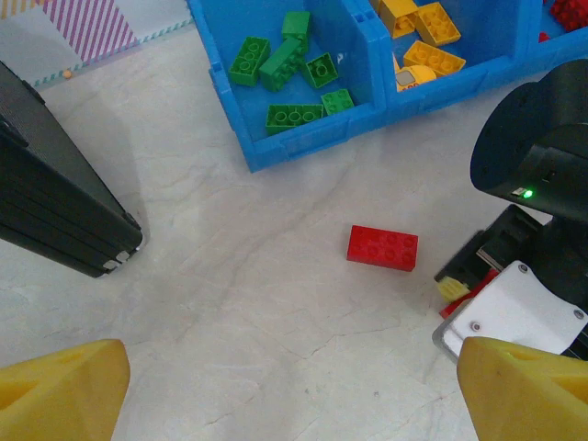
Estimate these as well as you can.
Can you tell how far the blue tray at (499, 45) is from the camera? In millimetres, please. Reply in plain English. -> Its depth is about 374 mm.
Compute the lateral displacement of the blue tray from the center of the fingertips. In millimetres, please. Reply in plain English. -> Maybe 221 mm right.
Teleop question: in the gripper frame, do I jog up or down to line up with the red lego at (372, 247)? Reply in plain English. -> In the gripper's frame, the vertical direction toward the red lego at (372, 247) is down.
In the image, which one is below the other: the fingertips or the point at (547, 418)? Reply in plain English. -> The point at (547, 418) appears below the fingertips in the image.
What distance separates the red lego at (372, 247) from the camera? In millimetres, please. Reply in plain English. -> Approximately 346 mm.
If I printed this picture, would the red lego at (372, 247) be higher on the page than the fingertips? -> Yes.
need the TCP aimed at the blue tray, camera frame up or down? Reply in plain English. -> It has to go up to point at the blue tray.
